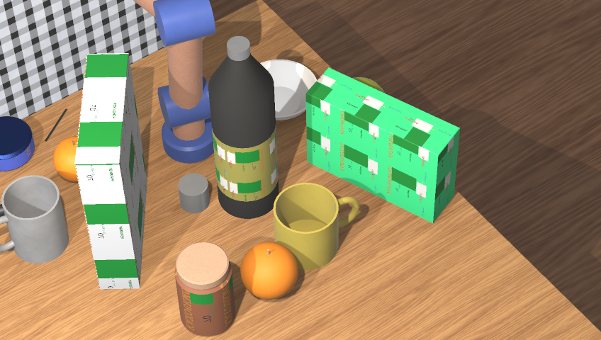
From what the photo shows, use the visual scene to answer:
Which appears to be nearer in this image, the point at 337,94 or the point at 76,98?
the point at 337,94

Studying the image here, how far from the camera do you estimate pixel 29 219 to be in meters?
2.118

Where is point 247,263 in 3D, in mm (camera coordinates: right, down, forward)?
(-71, 126, 2109)

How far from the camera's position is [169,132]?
229.9 cm

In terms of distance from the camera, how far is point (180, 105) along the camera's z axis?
2.222m

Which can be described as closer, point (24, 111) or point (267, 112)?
point (267, 112)

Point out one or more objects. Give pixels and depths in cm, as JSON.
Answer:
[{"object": "jar", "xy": [205, 289], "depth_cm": 202.6}, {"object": "bottle", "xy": [244, 132], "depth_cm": 209.4}]

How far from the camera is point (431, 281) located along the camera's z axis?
7.091 feet

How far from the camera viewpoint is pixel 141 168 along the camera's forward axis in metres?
2.209

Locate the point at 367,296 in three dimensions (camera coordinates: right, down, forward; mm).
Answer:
(92, 174, 2147)

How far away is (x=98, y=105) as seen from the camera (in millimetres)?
2019

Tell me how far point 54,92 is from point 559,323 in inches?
47.10

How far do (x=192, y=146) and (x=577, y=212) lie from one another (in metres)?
1.278

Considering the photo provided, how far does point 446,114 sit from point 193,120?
134.2 cm

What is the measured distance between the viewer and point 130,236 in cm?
207.0

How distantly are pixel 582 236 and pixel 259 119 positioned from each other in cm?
136.9

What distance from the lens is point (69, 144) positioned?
225.1cm

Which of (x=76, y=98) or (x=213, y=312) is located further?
(x=76, y=98)
